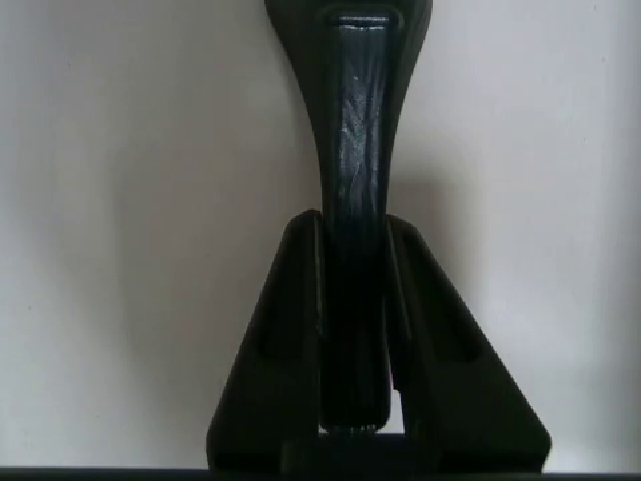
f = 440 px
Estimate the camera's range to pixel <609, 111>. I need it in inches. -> Roughly 5.5 in from the viewpoint.
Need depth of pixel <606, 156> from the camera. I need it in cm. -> 14.2 cm or so.
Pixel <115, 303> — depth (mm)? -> I'd estimate 144 mm.
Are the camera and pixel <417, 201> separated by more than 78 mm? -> Yes
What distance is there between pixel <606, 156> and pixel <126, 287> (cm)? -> Looks like 16.3 cm.
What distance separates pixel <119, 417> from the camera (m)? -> Estimated at 0.144 m.
